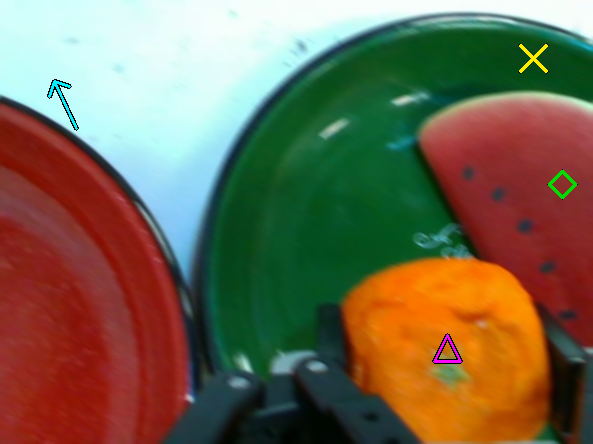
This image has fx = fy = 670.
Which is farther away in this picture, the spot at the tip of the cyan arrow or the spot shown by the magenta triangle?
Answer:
I think the spot at the tip of the cyan arrow.
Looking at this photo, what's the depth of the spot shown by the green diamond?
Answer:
I'd say 10.0 inches.
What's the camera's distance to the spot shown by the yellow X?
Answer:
11.2 inches.
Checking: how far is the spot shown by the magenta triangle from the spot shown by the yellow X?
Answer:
They're about 7.1 inches apart.
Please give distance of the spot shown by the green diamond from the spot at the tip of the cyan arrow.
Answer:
~8.6 inches
